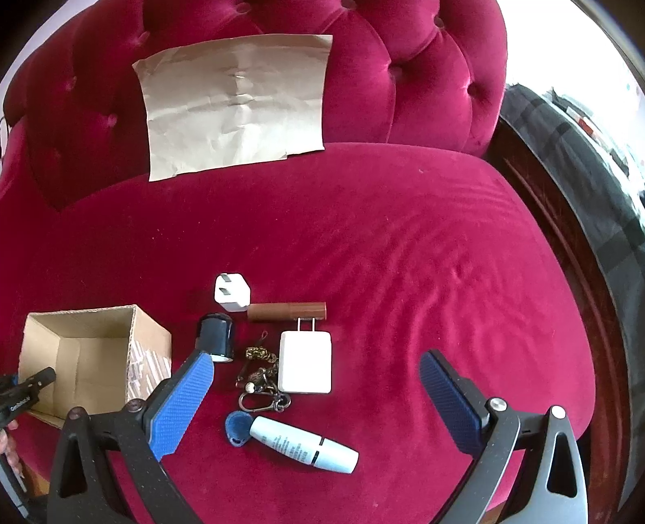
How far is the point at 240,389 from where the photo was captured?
18.9 cm

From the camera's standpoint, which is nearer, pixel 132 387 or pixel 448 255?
pixel 132 387

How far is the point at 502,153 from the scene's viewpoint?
0.562 metres

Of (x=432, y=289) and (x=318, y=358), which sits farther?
(x=432, y=289)

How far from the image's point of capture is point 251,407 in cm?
18.0

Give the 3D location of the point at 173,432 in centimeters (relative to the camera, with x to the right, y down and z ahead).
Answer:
(-5.3, 6.0, 6.1)

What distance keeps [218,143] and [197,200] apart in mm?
119

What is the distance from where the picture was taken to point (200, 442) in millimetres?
156

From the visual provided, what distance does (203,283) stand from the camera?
9.50 inches

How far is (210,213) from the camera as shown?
29.6cm

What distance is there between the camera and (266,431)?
0.509ft

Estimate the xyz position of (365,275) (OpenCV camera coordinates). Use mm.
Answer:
(45, 14, 254)

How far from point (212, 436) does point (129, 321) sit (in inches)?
4.89

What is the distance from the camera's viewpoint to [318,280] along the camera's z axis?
0.249 m

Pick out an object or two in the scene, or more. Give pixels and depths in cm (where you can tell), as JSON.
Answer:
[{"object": "white charger", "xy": [306, 363], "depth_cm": 18.3}, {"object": "cardboard box", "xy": [79, 355]}, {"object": "tufted red velvet sofa", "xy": [364, 249], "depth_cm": 27.1}]

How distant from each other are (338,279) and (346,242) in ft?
0.153

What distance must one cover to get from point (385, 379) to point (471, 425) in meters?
0.149
